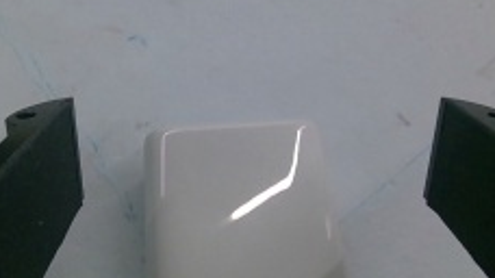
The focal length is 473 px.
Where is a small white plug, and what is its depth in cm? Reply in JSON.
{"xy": [244, 224], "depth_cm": 11.2}
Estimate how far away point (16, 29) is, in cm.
16.9
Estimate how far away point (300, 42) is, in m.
0.172
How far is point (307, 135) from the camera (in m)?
0.123
